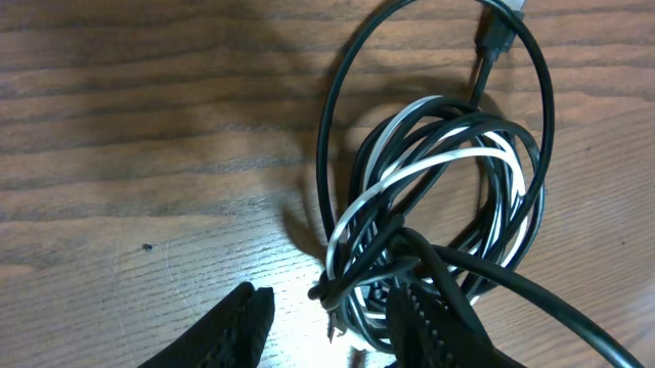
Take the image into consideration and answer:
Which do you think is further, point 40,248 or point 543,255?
point 543,255

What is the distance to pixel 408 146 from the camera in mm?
150

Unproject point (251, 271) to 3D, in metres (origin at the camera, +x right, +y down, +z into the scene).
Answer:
(-0.037, 0.041, 0.155)

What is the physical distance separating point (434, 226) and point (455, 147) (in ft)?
0.168

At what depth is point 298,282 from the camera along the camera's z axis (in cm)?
16.3

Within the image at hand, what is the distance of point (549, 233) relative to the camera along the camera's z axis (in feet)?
0.685

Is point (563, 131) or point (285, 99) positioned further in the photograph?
point (563, 131)

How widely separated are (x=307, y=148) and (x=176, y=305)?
9.1 cm

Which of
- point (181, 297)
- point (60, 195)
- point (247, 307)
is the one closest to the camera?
point (247, 307)

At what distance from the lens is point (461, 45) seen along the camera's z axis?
0.534 feet

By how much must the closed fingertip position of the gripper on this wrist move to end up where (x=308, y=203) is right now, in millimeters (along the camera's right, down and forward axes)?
(-9, -25, 61)

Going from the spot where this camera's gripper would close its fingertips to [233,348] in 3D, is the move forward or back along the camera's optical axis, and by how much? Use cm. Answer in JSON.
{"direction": "back", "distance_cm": 1.9}

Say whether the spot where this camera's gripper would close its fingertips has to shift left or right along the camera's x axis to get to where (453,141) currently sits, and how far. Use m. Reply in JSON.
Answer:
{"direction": "right", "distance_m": 0.055}

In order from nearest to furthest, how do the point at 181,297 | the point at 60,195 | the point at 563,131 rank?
the point at 60,195, the point at 181,297, the point at 563,131

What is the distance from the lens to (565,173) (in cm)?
20.2

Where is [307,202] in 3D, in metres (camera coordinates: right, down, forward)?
(-0.011, 0.009, 0.156)

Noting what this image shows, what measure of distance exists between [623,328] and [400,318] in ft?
0.897

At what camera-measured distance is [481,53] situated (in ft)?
0.548

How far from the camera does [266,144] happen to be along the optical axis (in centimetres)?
14.5

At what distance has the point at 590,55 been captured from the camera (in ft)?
0.619

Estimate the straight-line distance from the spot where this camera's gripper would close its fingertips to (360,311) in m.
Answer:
0.056

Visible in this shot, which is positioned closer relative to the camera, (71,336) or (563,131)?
(71,336)

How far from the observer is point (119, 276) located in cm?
13.8

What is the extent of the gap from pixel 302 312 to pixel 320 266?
26 millimetres

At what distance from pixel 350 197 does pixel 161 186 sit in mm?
81

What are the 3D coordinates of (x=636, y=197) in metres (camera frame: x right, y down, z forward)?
(0.211, 0.009, 0.227)

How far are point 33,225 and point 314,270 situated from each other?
115 mm
